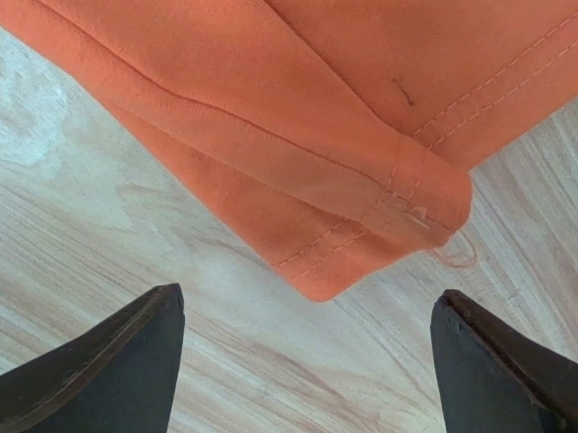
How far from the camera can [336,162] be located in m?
0.162

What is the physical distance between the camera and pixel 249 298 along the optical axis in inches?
7.85

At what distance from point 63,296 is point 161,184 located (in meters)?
0.049

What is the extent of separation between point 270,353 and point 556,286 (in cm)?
10.0

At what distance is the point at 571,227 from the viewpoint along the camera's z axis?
0.199 meters

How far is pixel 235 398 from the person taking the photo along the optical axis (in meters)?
0.224

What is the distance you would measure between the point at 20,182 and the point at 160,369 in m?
0.071

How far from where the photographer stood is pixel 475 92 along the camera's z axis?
0.168m

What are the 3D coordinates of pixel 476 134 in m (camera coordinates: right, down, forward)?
(0.052, -0.023, 0.174)

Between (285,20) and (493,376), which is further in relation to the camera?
(285,20)

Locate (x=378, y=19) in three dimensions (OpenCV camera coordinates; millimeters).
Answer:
(22, -48, 155)

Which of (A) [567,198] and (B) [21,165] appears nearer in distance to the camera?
(B) [21,165]

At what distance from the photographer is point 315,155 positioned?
161 millimetres

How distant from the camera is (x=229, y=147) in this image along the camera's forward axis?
0.159 m

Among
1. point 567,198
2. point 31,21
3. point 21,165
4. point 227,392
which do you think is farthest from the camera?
point 227,392

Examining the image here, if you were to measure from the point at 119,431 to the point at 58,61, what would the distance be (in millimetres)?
88

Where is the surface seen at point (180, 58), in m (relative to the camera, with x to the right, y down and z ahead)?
(-0.025, -0.037, 0.150)

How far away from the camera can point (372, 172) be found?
16.1 cm

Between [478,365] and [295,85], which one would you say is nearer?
[478,365]

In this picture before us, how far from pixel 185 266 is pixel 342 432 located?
0.101 meters

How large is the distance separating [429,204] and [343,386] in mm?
92

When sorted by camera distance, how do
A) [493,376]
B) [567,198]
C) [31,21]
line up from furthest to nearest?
[567,198], [31,21], [493,376]

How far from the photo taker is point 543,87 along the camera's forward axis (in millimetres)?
168
